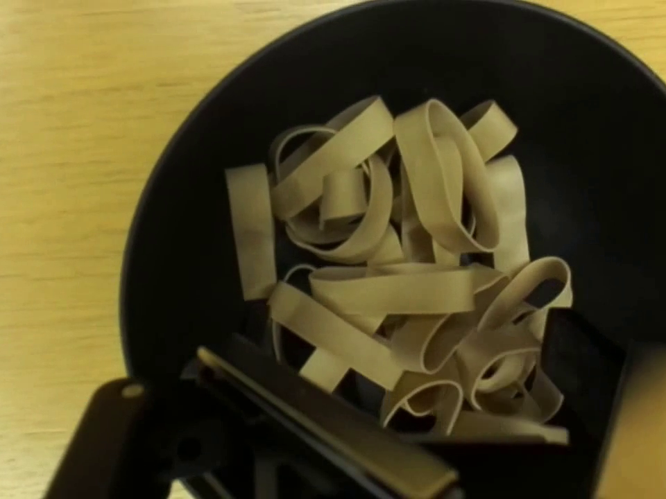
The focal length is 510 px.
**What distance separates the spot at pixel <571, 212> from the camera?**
7.6 inches

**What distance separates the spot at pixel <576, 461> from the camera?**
3.6 inches

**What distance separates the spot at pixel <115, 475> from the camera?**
3.1 inches

